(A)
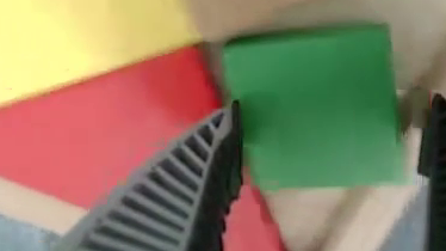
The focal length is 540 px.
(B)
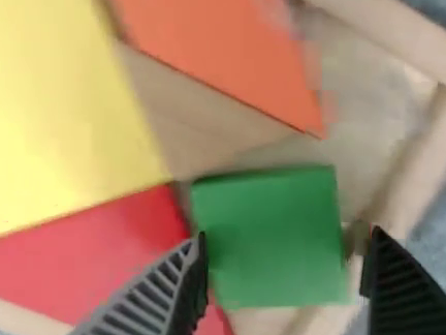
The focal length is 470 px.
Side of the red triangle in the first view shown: left.
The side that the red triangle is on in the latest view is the left.
